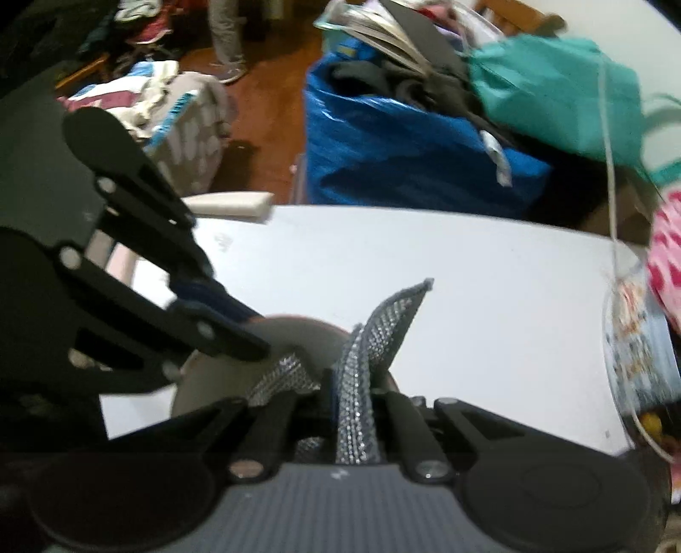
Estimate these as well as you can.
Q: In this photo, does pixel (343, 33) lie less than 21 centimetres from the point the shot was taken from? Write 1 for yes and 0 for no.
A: 0
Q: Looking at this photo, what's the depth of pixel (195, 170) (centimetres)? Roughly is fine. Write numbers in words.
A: Ninety-two centimetres.
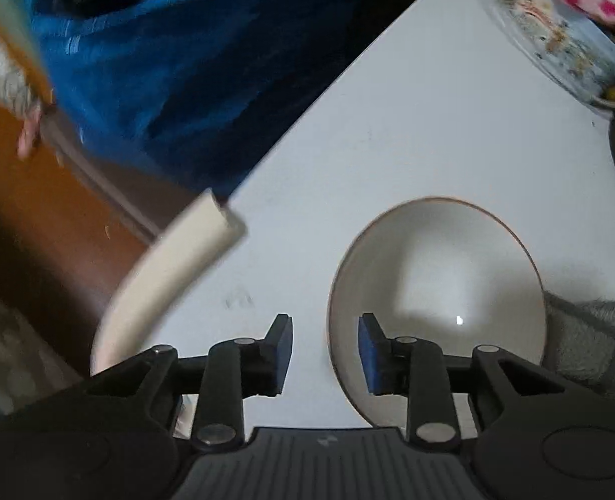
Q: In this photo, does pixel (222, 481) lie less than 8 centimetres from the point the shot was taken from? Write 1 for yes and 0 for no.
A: 1
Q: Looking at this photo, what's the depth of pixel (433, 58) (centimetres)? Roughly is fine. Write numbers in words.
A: Twenty-eight centimetres.
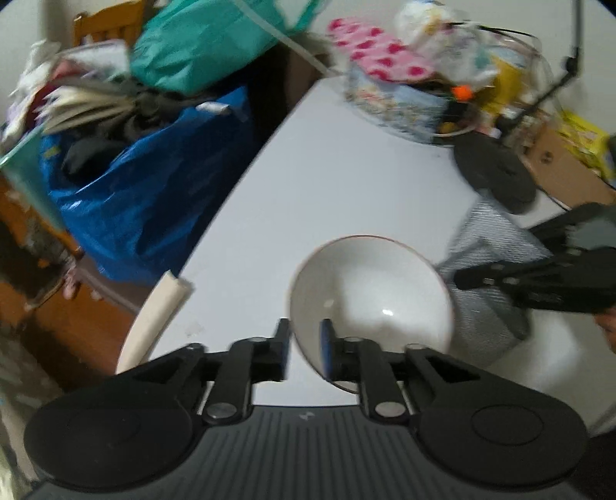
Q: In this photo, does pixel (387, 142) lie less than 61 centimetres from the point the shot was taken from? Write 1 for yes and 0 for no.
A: 1
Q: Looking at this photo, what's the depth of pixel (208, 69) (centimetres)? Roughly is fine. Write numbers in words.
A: Thirty-seven centimetres.
